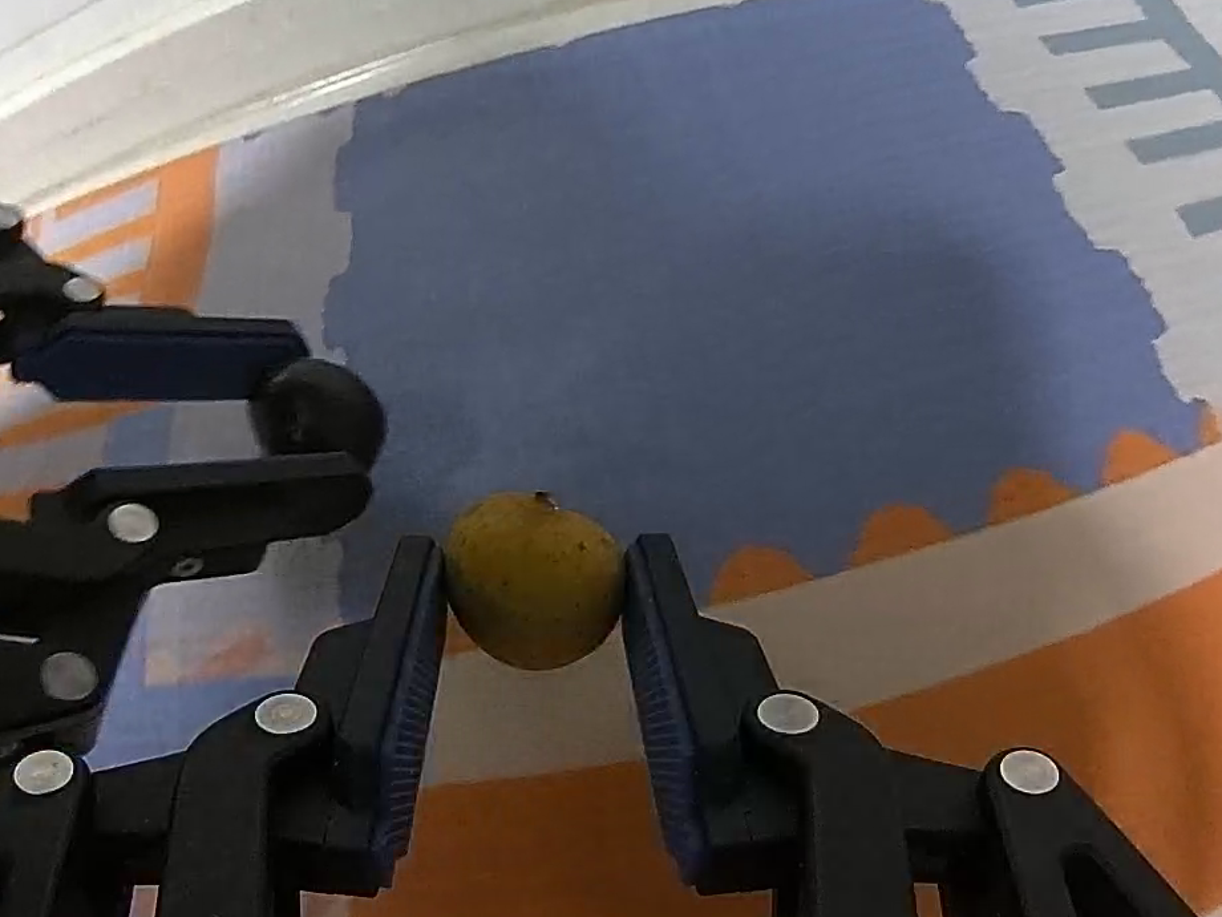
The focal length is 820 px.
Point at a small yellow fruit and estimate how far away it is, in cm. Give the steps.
Position in the image: (531, 573)
Endpoints: (448, 581), (622, 581)
Span in pixels = 622 - 448 = 174 px
True span ≈ 2.4 cm
Distance from the camera = focal length * true span / span in pixels = 820 * 2.4 / 174 = 11.3 cm
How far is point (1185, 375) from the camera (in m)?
0.135
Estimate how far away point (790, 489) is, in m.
0.149
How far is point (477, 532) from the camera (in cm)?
10.8
